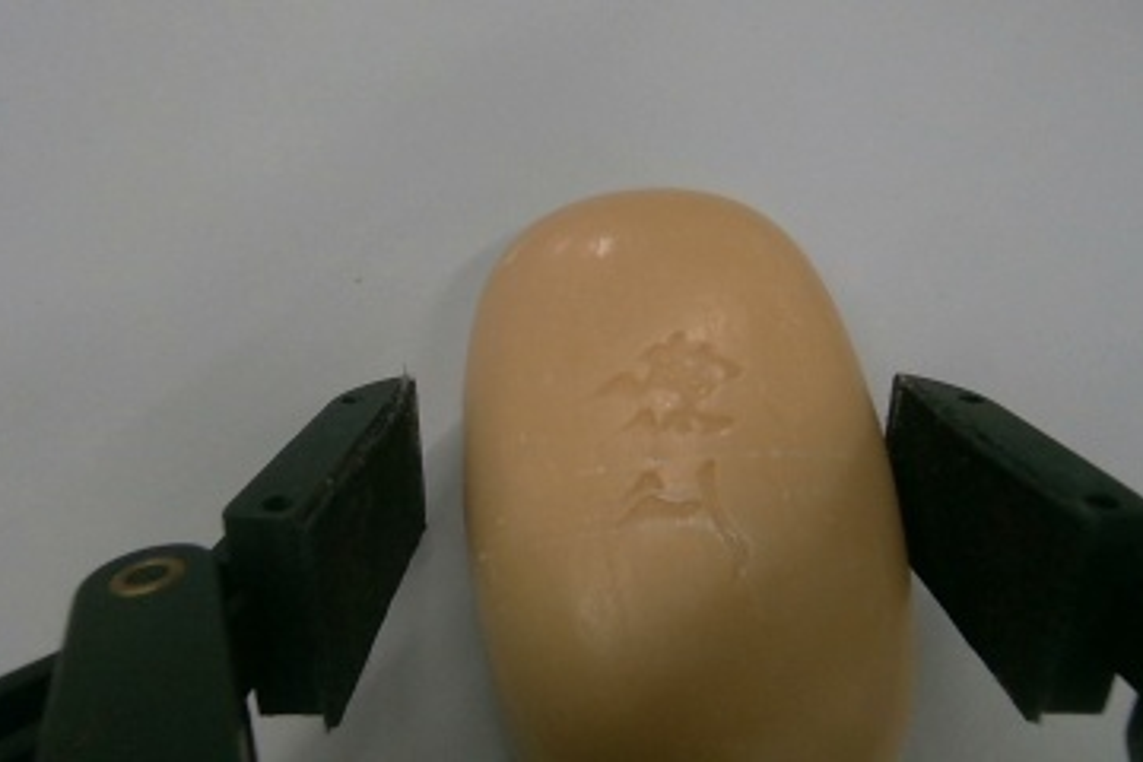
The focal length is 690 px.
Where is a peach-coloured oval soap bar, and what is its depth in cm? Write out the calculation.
Location: (690, 563)
Edges: (468, 476), (890, 476)
Size in the image = 890 - 468 = 422 px
True size ~ 5.4 cm
Depth = focal length * true size / size in the image = 690 * 5.4 / 422 = 8.8 cm
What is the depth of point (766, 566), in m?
0.083
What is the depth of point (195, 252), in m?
0.128
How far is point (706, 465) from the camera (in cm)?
8.7
